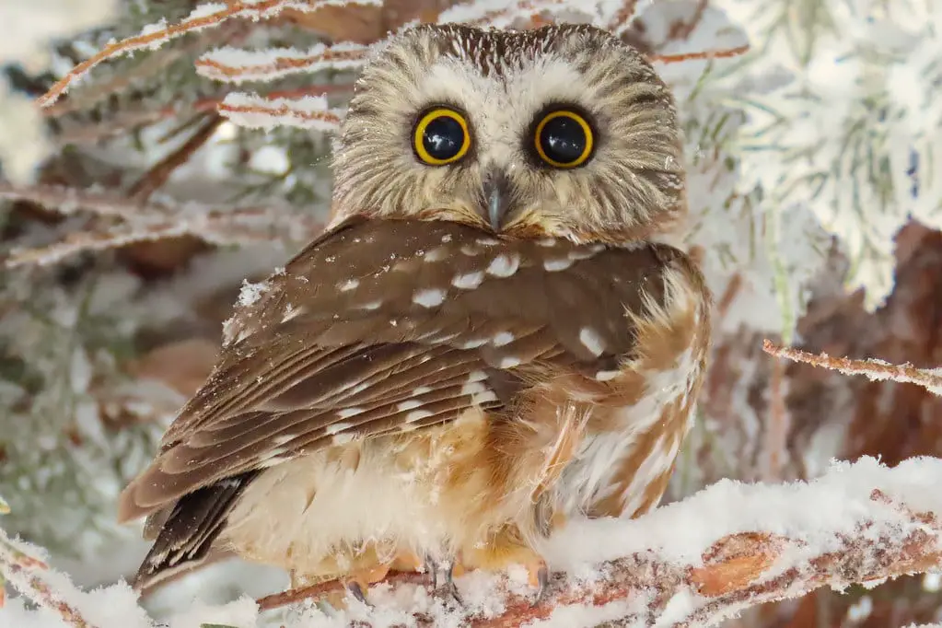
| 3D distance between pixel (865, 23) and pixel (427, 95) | 118 millimetres |
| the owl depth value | 325 millimetres |
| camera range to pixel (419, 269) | 339 millimetres |
